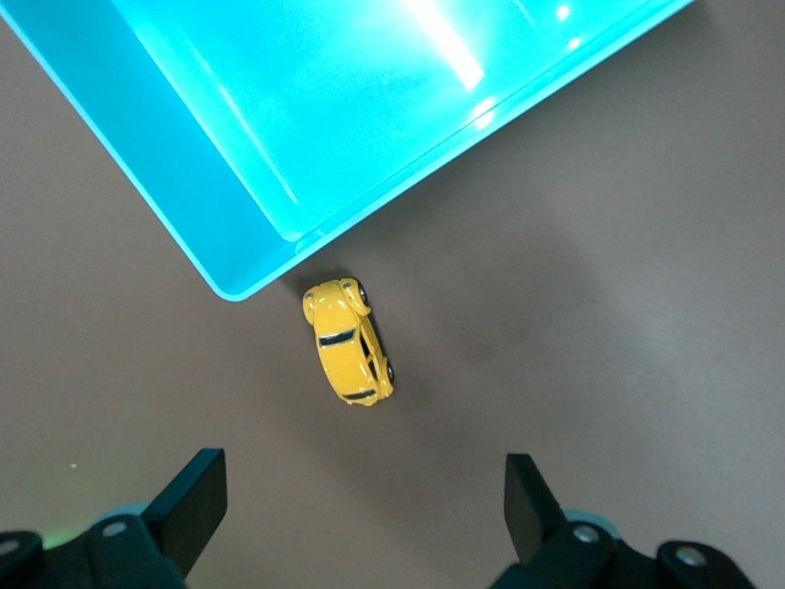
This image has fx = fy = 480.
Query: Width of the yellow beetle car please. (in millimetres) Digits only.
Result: 47
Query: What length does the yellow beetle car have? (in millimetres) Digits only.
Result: 105
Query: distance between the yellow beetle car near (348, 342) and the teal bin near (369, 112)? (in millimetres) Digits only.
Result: 166
